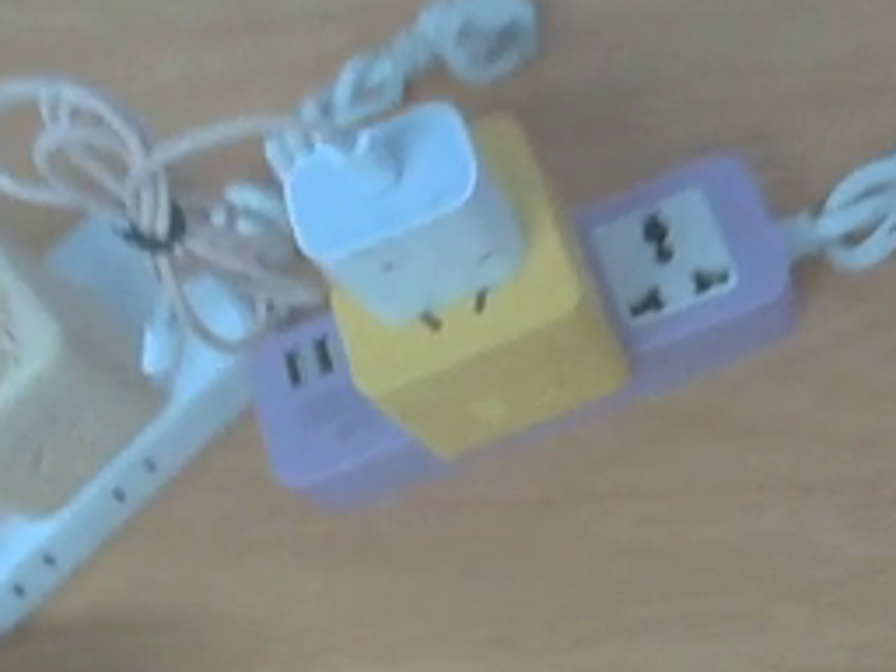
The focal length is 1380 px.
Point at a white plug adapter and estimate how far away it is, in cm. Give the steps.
Pixel: (400, 215)
Edge pixels: (309, 255), (494, 181)
Size in pixels = sqrt((494 - 309)^2 + (255 - 181)^2) = 199 px
Actual size: about 4.2 cm
Distance from the camera = focal length * actual size / size in pixels = 1380 * 4.2 / 199 = 29.1 cm
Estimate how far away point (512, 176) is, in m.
0.338
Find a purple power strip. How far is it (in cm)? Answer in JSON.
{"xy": [687, 250], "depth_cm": 38.7}
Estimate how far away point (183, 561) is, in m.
0.423
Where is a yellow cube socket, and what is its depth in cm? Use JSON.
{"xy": [491, 365], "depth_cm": 33.2}
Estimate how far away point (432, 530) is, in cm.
40.7
